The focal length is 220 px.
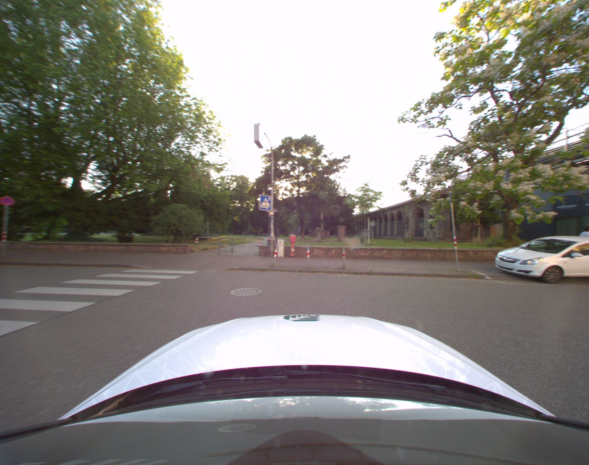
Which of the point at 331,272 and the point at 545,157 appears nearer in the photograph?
the point at 331,272

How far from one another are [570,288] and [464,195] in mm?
4207

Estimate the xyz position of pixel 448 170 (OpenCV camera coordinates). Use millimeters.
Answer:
(6382, -2549, 9373)

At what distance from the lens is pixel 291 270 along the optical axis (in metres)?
9.05

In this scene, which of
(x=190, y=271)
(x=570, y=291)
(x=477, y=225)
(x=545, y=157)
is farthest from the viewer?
(x=477, y=225)

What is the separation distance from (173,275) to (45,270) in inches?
239

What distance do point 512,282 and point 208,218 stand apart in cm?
2362

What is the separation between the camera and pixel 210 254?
43.6 ft

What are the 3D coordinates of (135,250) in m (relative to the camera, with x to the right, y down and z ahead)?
(-10.04, 1.19, 13.57)

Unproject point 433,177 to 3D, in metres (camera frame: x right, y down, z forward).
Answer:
(6.28, -2.49, 10.28)

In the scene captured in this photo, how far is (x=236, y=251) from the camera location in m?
14.8

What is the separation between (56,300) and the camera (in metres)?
5.04

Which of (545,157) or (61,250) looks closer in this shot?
(545,157)

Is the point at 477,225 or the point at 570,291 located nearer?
the point at 570,291

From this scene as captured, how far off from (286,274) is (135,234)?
1464 cm

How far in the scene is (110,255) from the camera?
12.8 m

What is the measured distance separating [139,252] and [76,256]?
290 centimetres

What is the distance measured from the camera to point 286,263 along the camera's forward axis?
10430mm

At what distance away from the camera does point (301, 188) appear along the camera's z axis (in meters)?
33.1

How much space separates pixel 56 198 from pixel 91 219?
618 centimetres

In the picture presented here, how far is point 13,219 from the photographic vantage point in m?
18.5

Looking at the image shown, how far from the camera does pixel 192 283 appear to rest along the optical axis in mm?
6732

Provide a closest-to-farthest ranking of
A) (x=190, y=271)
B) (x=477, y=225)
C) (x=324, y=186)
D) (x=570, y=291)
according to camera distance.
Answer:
(x=570, y=291)
(x=190, y=271)
(x=477, y=225)
(x=324, y=186)
